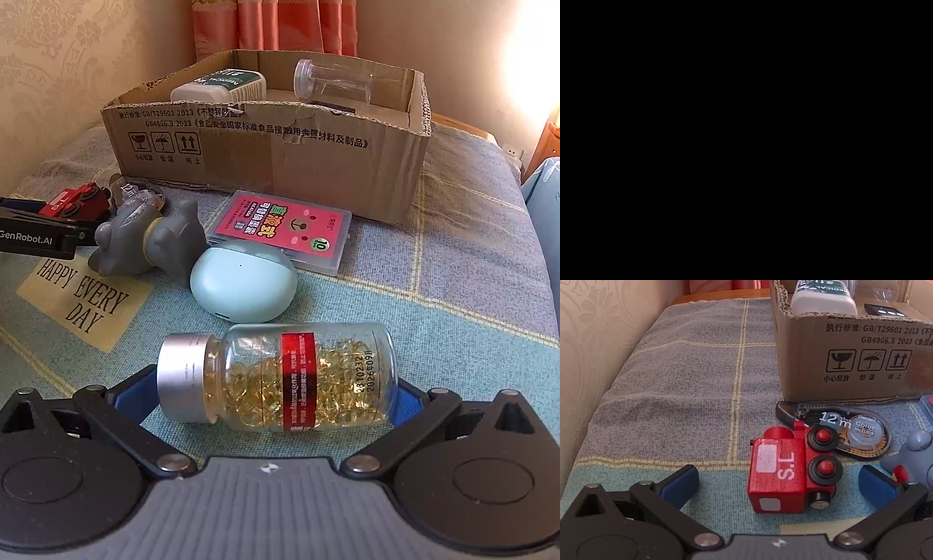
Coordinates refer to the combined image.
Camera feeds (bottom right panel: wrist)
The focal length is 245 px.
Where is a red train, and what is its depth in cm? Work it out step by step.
Location: (793, 469)
Edge pixels: (750, 466), (841, 467)
Size in pixels = √((841 - 750)² + (467 - 466)²) = 91 px
Physical size ≈ 4.9 cm
Distance = focal length · physical size / size in pixels = 245 · 4.9 / 91 = 13.2 cm
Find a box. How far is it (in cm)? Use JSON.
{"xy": [896, 360], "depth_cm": 16.7}
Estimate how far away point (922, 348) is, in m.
0.16
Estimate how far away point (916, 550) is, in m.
0.05
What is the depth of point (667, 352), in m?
0.23
